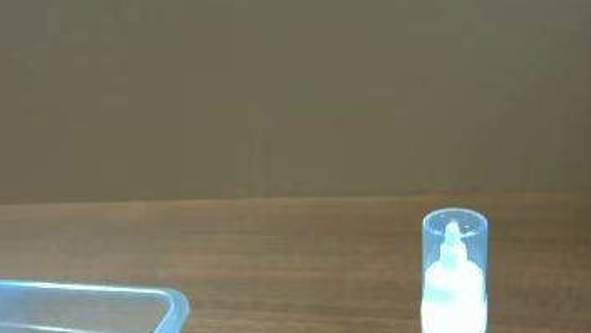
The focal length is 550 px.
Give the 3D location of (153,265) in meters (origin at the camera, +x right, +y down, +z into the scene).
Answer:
(-0.145, 0.101, 0.544)

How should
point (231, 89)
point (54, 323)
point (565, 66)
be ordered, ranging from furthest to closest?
point (231, 89) → point (565, 66) → point (54, 323)

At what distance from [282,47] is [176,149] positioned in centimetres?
18.7

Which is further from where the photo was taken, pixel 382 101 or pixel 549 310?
pixel 382 101

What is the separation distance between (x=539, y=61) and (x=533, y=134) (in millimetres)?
77

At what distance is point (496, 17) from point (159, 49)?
0.361 meters

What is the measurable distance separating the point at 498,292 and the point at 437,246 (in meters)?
0.210

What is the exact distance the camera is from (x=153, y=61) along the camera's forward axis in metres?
0.638

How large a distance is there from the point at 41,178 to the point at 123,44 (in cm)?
24.0

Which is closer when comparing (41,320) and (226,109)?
(41,320)

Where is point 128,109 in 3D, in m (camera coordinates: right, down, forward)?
(-0.206, -0.069, 0.670)

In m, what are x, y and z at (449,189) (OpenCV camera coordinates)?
(0.174, 0.028, 0.620)

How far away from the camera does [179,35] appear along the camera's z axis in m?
0.620

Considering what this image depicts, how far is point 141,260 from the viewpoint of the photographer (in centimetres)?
55.9

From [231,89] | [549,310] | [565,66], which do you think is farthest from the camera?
[231,89]

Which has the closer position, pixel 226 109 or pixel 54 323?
pixel 54 323

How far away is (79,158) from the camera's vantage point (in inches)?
28.08

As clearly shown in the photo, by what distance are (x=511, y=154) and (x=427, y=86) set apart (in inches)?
4.64

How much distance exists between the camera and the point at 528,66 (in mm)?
555

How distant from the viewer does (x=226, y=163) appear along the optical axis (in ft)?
2.190

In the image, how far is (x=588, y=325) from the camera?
0.384 meters

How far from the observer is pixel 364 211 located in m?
0.606

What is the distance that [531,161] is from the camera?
1.933 feet
